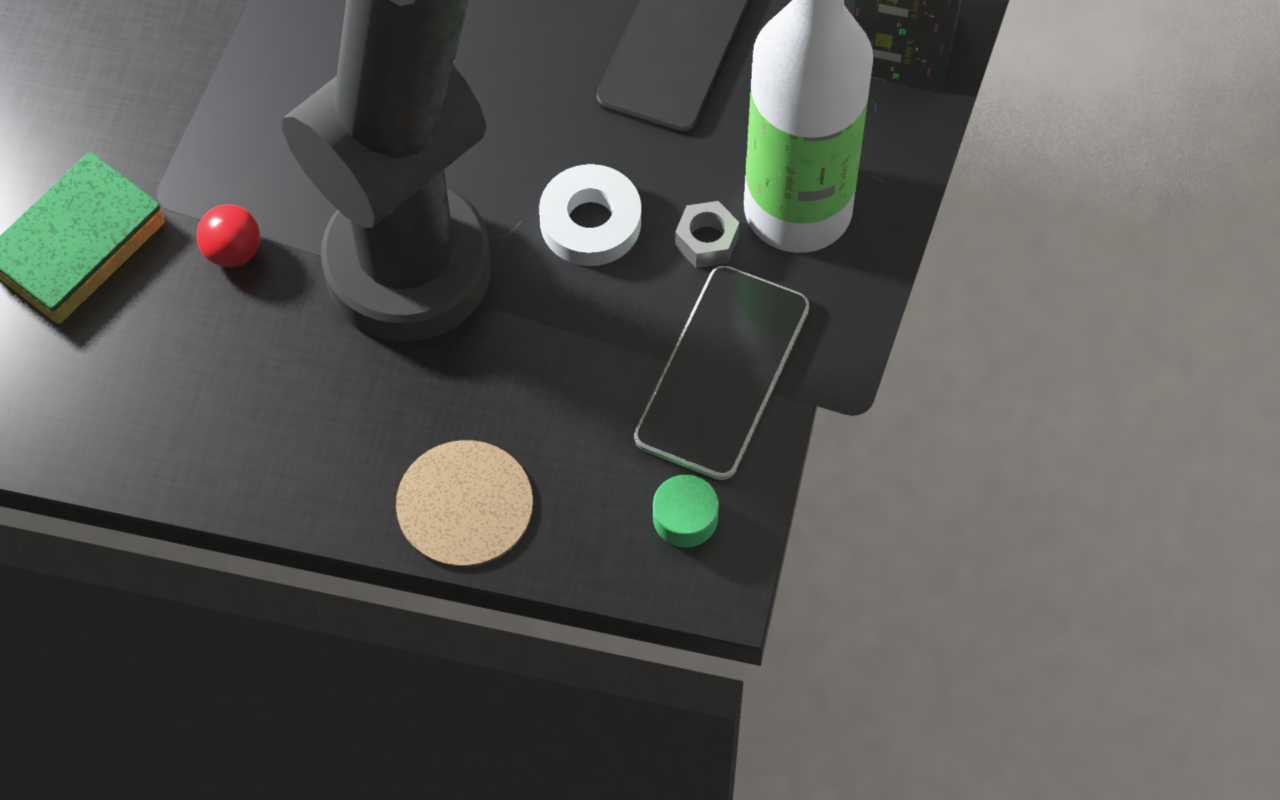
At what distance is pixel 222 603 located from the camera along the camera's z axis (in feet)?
4.17

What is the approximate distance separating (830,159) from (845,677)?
2.853ft

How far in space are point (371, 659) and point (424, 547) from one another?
43.8 centimetres

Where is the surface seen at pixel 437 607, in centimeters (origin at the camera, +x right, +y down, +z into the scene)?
(-19.3, 19.8, 250.9)

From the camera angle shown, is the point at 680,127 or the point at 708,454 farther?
the point at 680,127

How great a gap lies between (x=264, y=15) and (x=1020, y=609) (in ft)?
3.26

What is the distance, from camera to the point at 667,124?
6.101 ft

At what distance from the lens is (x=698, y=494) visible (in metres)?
1.72

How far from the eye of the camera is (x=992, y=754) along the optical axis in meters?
2.44

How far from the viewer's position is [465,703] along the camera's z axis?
1312 mm

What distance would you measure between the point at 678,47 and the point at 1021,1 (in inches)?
39.99

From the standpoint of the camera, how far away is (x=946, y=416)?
2596mm

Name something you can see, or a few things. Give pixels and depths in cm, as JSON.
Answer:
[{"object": "coaster", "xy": [464, 503], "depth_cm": 173.5}]

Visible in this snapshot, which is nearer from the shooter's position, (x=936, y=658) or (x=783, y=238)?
(x=783, y=238)

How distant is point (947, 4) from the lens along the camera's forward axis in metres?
1.78

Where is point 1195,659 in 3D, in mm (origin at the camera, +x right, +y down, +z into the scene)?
(523, 244, 2483)

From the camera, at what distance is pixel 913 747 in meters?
2.45

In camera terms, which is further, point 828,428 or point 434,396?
point 828,428
